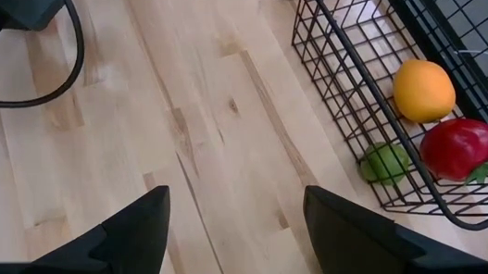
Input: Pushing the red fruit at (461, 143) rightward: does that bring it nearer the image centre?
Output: no
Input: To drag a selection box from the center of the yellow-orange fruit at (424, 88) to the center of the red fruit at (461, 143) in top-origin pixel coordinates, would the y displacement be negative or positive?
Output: positive
